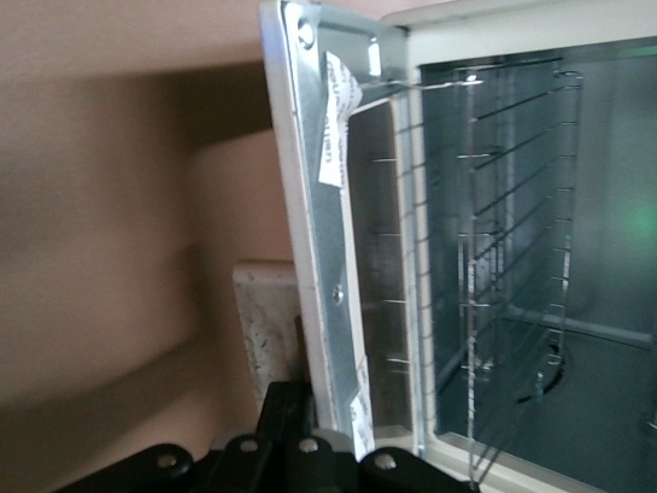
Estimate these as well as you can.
Is it the point at x=47, y=467 or the point at x=544, y=471 that's closer to the camera?
the point at x=47, y=467

Of the point at x=333, y=348 and the point at x=362, y=169, which has the smaller depth?
the point at x=333, y=348

distance camera the point at x=324, y=248
approximately 0.134m

